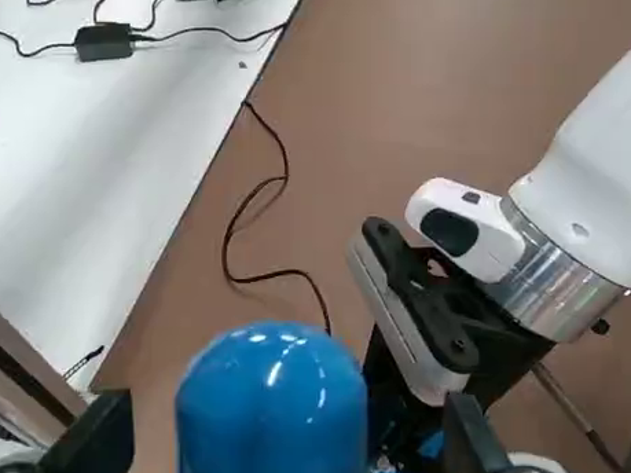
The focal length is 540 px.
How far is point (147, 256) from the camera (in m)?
0.59
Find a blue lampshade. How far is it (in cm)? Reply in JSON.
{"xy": [272, 432], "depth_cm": 11.3}
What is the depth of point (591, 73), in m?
0.76
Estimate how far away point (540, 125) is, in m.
0.70
